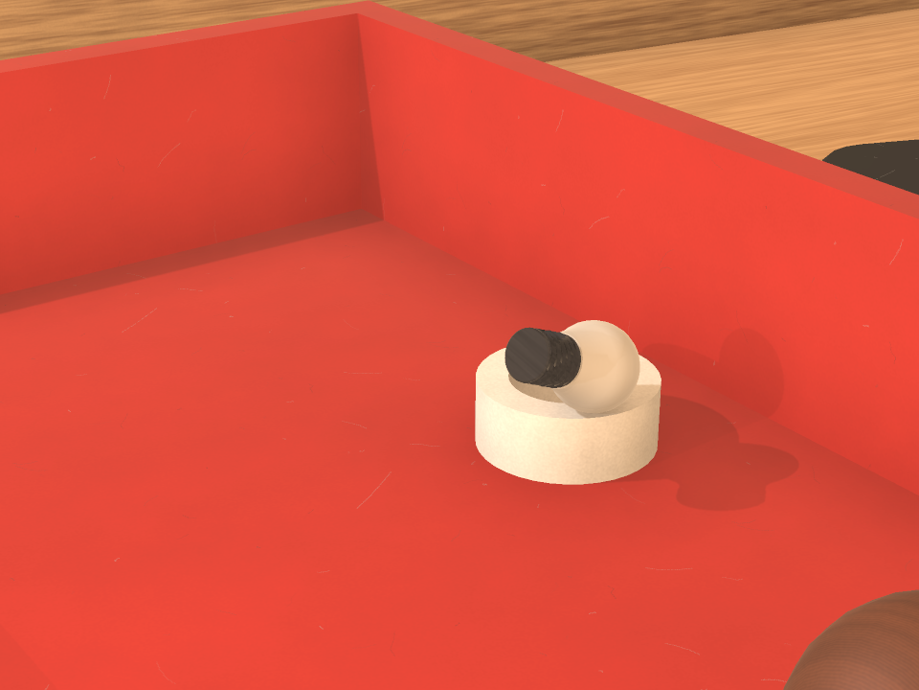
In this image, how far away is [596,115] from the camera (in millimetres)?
520

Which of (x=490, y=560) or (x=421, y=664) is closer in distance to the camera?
(x=421, y=664)

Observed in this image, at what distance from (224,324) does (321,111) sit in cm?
10.6

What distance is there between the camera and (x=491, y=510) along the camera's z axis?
1.456 ft

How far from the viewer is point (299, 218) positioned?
2.060 feet

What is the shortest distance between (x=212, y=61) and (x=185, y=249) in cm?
6.5

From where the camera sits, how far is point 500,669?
381 millimetres

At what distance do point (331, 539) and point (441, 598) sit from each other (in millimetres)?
38

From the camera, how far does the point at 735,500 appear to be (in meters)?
0.449

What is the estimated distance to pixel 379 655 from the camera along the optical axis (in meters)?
0.386

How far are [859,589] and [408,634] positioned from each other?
0.348ft

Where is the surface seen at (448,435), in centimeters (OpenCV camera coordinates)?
(-0.3, 2.5, 48.1)

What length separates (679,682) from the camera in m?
0.377

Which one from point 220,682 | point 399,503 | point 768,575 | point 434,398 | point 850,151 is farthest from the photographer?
point 850,151

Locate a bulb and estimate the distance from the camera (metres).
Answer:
(577, 363), 0.431 metres

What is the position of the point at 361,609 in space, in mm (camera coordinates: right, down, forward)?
(-22, 60, 402)

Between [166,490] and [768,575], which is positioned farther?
[166,490]

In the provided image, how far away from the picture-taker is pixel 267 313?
555 mm
